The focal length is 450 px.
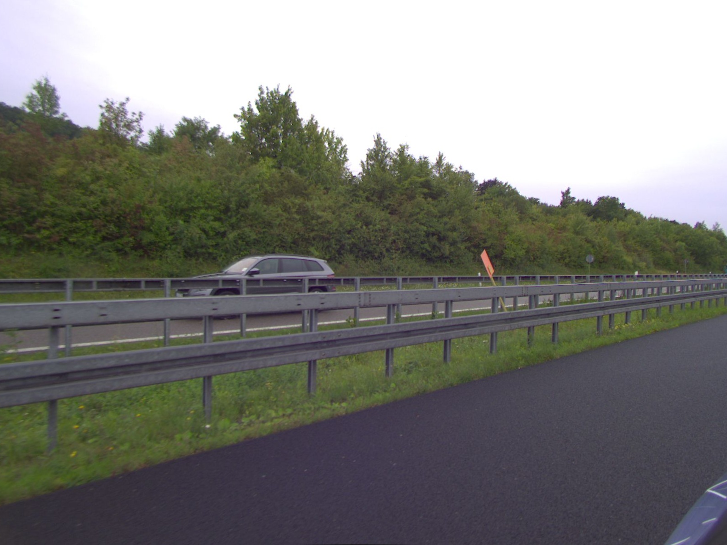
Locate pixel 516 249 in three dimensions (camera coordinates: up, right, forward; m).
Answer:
(1.94, 13.55, 39.91)

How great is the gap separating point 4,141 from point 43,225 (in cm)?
347

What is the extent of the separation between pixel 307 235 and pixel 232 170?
17.3ft

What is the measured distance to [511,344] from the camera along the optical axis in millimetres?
8993

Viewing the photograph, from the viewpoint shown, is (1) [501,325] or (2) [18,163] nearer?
(1) [501,325]

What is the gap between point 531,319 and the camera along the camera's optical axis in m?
8.17

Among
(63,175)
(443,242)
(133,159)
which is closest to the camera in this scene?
(63,175)

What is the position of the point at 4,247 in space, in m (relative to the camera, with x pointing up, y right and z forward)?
(0.91, -13.70, 17.10)

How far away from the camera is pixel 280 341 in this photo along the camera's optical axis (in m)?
8.33

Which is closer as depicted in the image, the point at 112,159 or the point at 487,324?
the point at 487,324

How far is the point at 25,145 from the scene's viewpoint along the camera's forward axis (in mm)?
18438

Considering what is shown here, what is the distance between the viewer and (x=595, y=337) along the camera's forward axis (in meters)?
9.34

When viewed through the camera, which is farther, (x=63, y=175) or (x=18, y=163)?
(x=63, y=175)

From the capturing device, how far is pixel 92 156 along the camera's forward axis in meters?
20.1

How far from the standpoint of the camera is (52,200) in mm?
17715

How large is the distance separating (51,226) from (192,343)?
14.9 metres

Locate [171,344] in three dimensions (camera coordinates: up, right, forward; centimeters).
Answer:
(-114, -317, 746)

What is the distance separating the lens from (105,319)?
12.7ft

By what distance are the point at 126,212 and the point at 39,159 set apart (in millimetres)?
3703

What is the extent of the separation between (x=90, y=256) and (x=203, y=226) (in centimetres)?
501

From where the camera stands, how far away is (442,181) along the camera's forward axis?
121ft

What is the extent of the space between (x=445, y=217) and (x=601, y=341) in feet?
83.3

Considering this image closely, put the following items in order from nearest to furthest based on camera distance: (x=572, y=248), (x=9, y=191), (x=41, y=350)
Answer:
1. (x=41, y=350)
2. (x=9, y=191)
3. (x=572, y=248)
